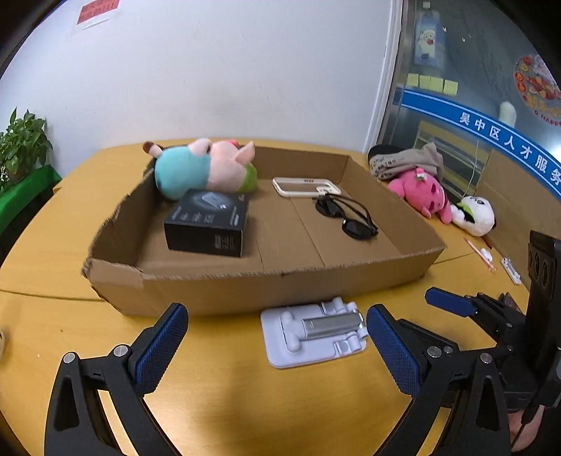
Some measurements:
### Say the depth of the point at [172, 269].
Roughly 238 mm from the viewpoint.

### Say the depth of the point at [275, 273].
Roughly 161 mm from the viewpoint.

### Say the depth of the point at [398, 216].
Roughly 346 mm from the viewpoint.

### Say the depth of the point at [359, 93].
Roughly 804 mm from the viewpoint.

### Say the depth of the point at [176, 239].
Roughly 250 mm from the viewpoint.

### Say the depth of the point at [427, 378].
Roughly 49 mm from the viewpoint.

